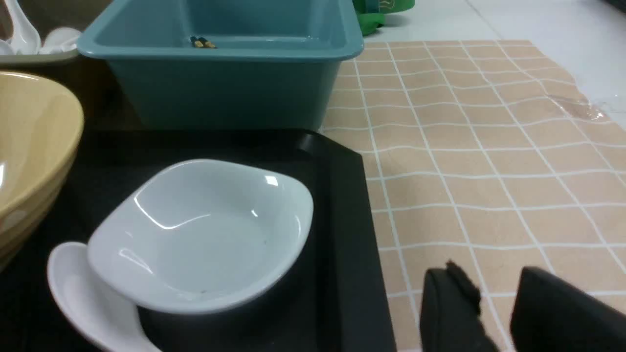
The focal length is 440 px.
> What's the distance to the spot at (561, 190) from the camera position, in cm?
Roughly 33.7 cm from the viewpoint.
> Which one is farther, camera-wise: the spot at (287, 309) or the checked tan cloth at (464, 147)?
Looks like the checked tan cloth at (464, 147).
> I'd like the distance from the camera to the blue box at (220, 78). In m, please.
Depth: 0.352 m.
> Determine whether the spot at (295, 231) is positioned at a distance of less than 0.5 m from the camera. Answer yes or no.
Yes
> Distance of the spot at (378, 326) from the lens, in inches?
Depth: 9.0 in.
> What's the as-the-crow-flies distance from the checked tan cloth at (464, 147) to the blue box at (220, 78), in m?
Looks like 0.213 m.
